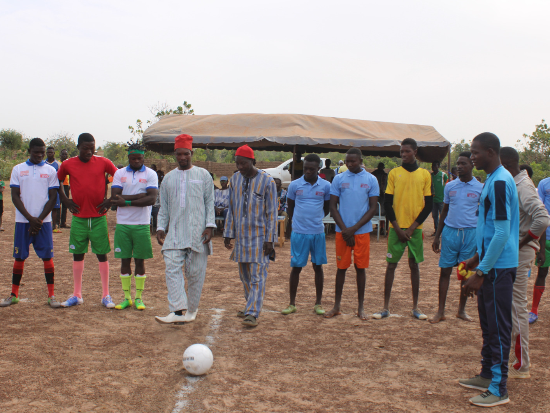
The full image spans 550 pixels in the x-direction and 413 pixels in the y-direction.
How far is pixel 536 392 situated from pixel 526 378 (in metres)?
0.28

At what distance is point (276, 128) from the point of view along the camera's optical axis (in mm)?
14167

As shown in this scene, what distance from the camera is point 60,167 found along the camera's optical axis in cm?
603

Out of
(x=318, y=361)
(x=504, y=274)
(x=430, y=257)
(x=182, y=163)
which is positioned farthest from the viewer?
(x=430, y=257)

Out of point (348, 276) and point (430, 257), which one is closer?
point (348, 276)

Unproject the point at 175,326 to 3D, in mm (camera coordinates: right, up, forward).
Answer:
(-1119, -1353, 5214)

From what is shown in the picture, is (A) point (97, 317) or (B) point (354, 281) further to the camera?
(B) point (354, 281)

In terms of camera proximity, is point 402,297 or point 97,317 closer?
point 97,317

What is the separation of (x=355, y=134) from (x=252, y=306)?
9789 millimetres

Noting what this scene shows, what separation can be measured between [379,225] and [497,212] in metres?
10.3

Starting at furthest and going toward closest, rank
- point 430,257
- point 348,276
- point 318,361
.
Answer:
point 430,257 > point 348,276 > point 318,361

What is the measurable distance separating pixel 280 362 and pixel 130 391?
1358mm

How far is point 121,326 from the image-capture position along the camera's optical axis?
5168 millimetres

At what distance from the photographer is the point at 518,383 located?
3942mm

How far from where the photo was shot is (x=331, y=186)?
19.5 ft

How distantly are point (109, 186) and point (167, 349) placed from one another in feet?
94.7

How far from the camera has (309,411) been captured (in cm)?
334

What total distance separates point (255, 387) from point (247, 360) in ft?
1.97

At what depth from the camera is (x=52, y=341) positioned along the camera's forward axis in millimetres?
4630

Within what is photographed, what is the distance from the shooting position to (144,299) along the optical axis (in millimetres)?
6397

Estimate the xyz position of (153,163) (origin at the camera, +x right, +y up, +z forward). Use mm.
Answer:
(-6391, 2256, 24243)

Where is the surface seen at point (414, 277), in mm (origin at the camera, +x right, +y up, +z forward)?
(1736, -881, 5823)

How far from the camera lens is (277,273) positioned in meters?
8.32
